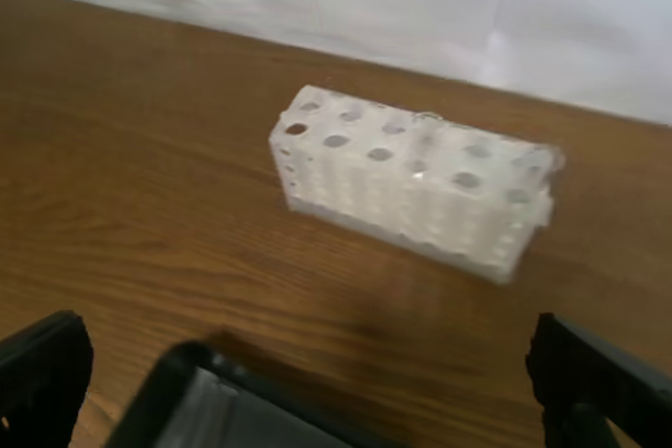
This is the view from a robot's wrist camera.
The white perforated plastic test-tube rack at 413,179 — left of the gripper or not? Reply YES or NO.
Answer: NO
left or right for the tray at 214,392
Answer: left
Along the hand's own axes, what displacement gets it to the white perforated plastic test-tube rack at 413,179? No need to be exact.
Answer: right 63 millimetres, then down 52 millimetres, then forward 190 millimetres
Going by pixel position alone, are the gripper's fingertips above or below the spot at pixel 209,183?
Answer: below
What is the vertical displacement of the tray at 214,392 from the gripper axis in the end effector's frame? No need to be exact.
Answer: down 183 millimetres
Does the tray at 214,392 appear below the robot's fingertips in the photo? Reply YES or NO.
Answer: YES
